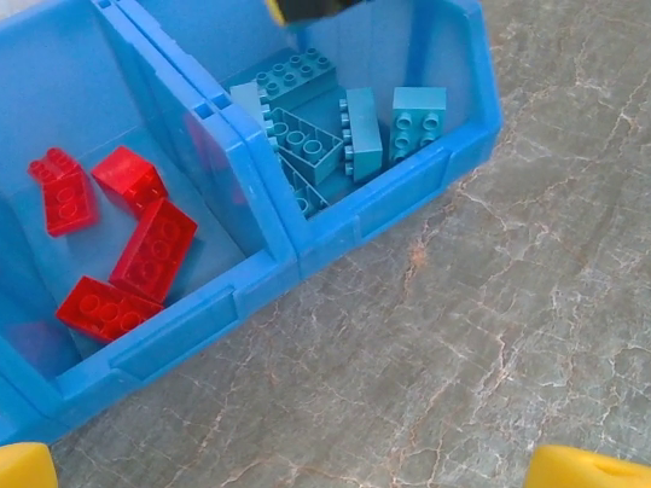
Would turning the camera left reduce the error in centring the bright blue container at x=67, y=77?
Answer:
yes
If a plate must go to the left of both the red lego brick at x=158, y=247 and the light blue brick at x=362, y=138 in the image, which one must it go beside, the red lego brick at x=158, y=247 or the light blue brick at x=362, y=138?
Answer:
the red lego brick
Was the camera aimed too far left to have the red lego brick at x=158, y=247 centred?
Answer:
no
